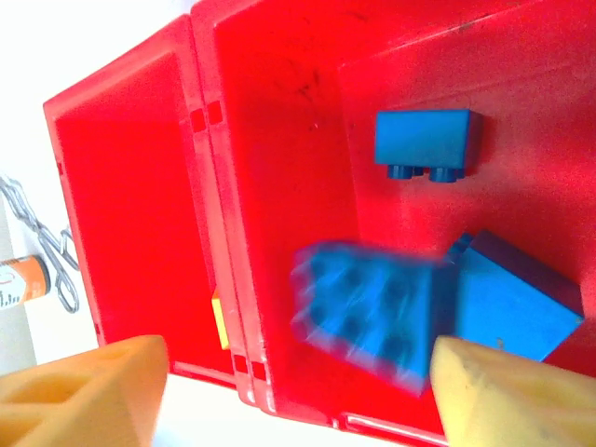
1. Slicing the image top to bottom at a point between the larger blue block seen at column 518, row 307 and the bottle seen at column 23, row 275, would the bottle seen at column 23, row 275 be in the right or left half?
Left.
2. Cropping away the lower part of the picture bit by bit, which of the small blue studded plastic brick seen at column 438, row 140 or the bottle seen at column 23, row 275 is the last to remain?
The small blue studded plastic brick.
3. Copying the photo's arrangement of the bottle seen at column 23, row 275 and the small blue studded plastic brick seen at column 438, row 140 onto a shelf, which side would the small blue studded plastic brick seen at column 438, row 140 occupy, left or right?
Right.
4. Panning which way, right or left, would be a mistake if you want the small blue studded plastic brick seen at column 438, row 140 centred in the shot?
Left.
